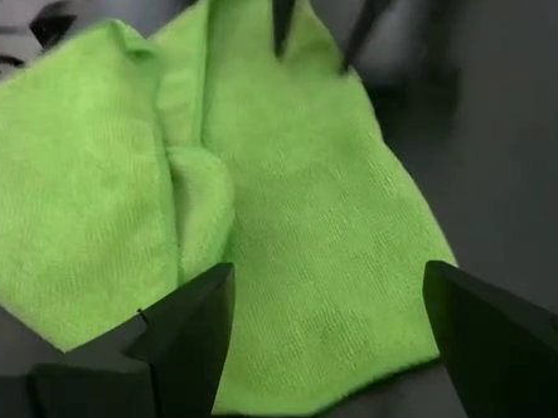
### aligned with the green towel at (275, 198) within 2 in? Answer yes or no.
yes

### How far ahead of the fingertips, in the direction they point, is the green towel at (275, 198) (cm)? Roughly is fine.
9 cm

